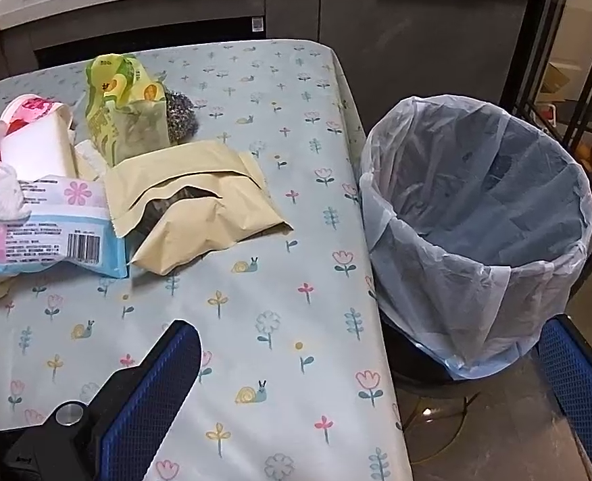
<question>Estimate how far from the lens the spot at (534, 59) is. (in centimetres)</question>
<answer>about 88.1cm</answer>
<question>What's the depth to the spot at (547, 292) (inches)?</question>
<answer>about 12.4in</answer>
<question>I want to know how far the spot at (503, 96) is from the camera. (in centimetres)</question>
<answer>about 100.2cm</answer>
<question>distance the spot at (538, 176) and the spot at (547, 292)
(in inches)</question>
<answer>about 6.8in</answer>
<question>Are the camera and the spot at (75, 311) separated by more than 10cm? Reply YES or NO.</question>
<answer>YES</answer>
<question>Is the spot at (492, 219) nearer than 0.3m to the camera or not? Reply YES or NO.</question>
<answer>NO</answer>
